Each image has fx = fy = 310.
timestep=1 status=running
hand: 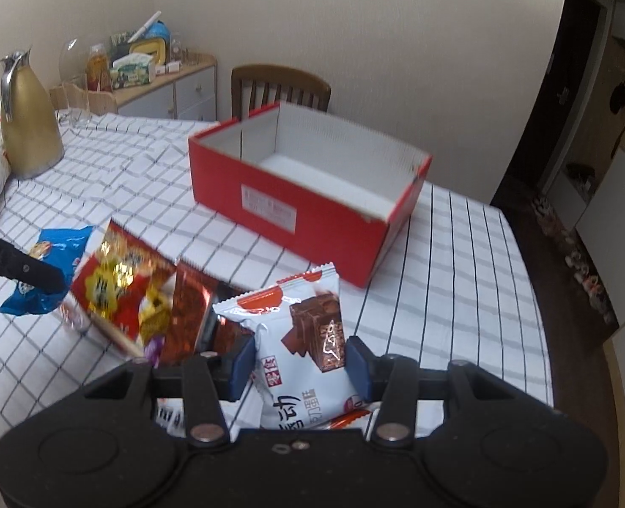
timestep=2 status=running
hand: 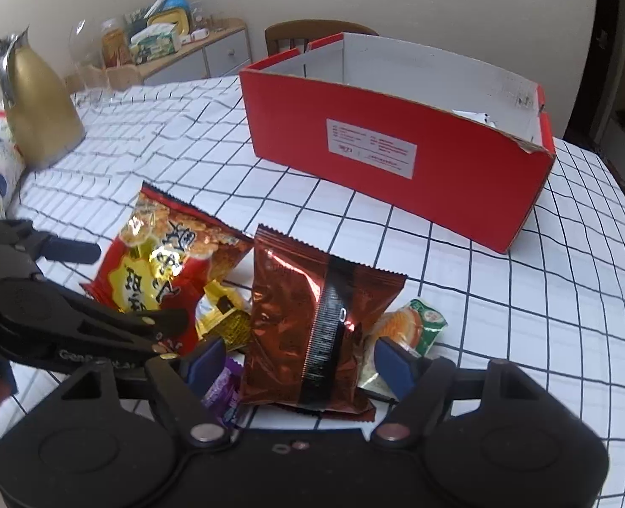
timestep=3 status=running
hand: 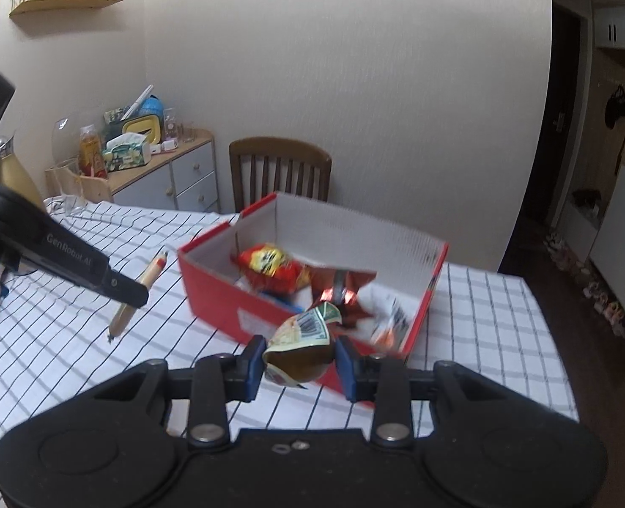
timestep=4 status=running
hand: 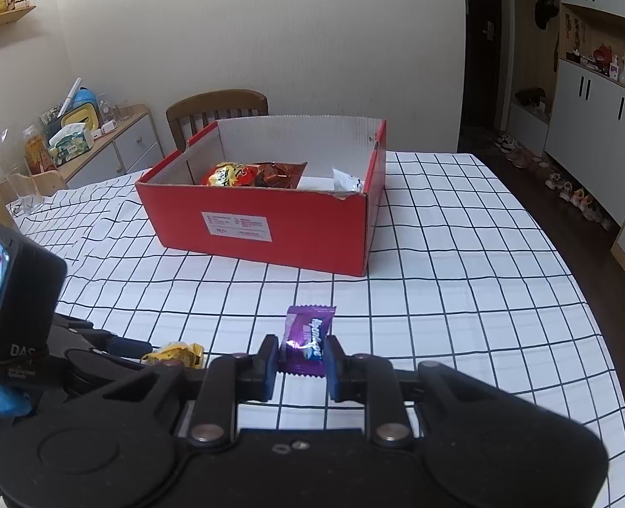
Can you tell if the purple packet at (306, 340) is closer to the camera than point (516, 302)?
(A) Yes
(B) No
A
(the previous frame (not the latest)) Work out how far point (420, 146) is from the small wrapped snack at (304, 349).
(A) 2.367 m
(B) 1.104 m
B
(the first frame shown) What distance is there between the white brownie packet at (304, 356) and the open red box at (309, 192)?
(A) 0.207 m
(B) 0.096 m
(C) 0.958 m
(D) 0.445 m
A
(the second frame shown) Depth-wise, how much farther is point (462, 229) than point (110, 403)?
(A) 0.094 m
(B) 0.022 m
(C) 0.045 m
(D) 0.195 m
D
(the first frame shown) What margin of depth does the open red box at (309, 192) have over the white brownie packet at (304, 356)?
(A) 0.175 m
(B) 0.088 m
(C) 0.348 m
A
